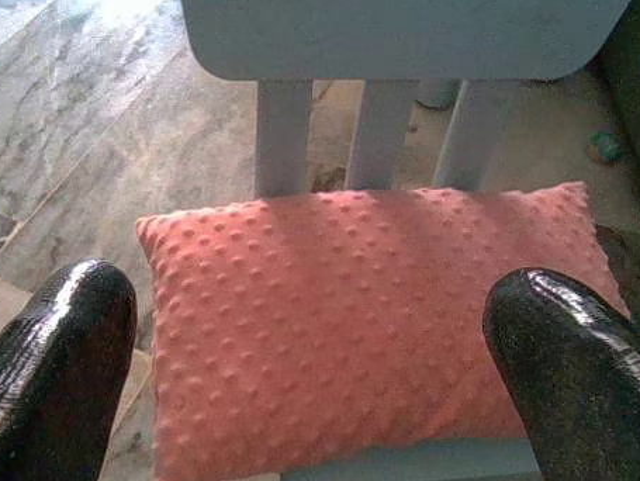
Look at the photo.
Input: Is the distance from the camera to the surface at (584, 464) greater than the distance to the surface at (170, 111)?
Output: No
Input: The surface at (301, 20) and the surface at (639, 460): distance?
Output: 15.9 inches
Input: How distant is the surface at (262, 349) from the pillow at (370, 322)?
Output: 3.5 inches
